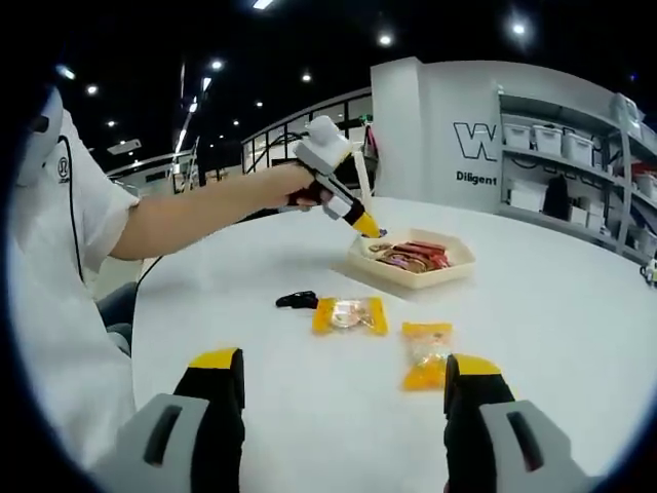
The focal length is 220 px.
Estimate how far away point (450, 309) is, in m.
0.23
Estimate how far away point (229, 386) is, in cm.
7.0
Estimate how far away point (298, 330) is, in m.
0.21
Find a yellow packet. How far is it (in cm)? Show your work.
Location: (336, 313)
Endpoints: (314, 316), (384, 316)
Size in pixels = 384 - 314 = 70 px
Physical size: about 7.2 cm
Depth = focal length * physical size / size in pixels = 220 * 7.2 / 70 = 22.6 cm
